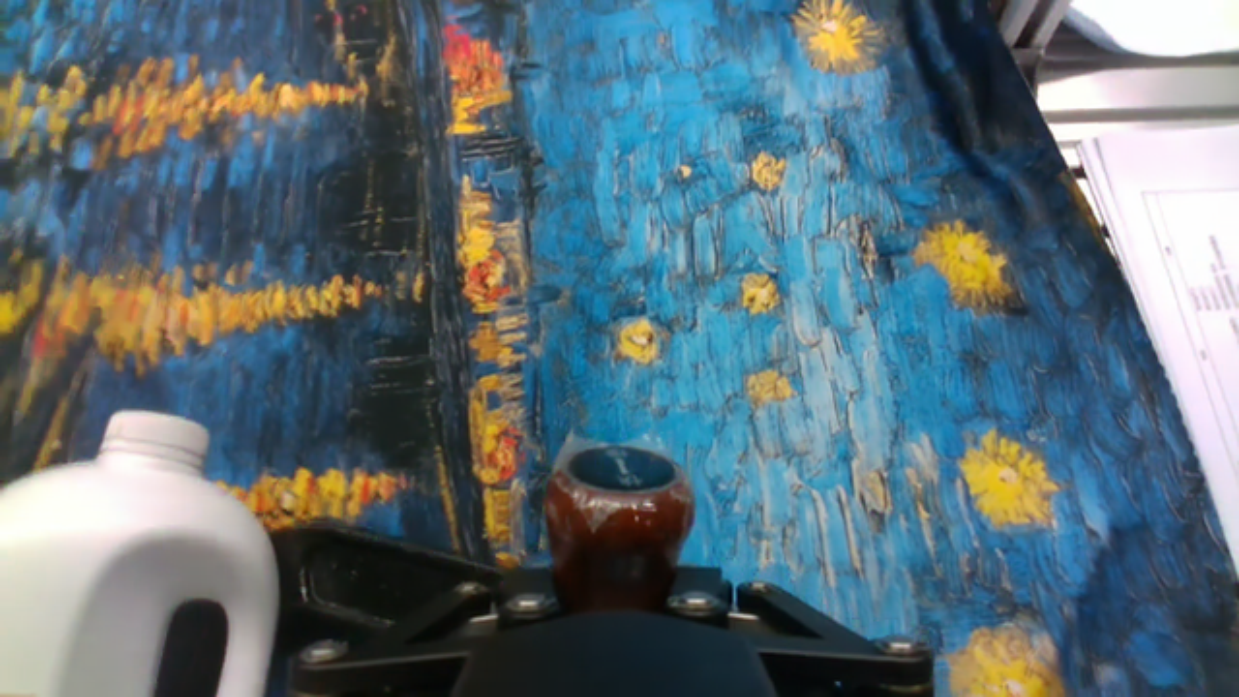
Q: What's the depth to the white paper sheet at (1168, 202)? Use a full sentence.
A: From the lens, the white paper sheet at (1168, 202) is about 50.1 cm away.
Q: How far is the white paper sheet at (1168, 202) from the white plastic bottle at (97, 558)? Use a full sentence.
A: The white paper sheet at (1168, 202) and the white plastic bottle at (97, 558) sit about 55.7 cm from each other.
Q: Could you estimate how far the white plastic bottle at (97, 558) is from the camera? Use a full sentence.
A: The depth of the white plastic bottle at (97, 558) is 32.0 cm.
